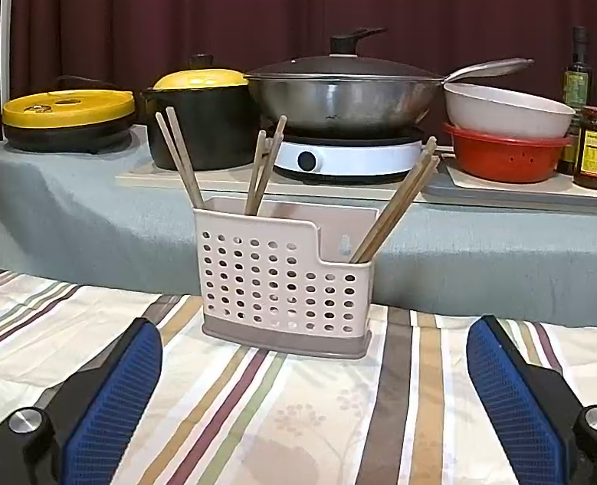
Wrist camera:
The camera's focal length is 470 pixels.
### Which one is more in the foreground, the striped tablecloth at (337, 474) or the white perforated utensil holder at (287, 285)? Return JSON.
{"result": "striped tablecloth"}

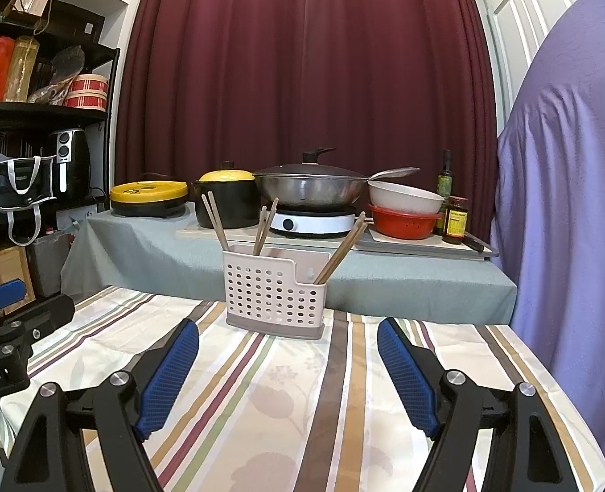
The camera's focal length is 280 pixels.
### Which one is more in the foreground, the pale perforated utensil holder at (273, 293) or the surface at (369, 151)? Return JSON.
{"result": "pale perforated utensil holder at (273, 293)"}

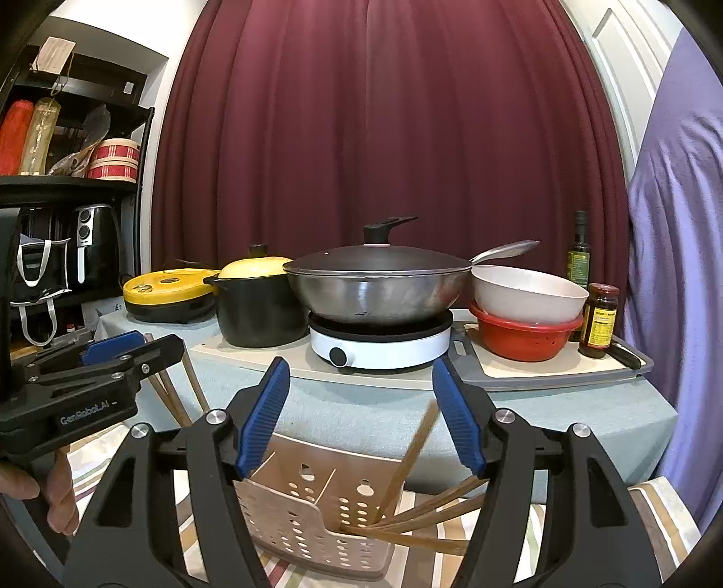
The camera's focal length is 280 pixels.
### Which one is more in the foreground, the surface at (382, 156) or the surface at (163, 358)? Return JSON.
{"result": "surface at (163, 358)"}

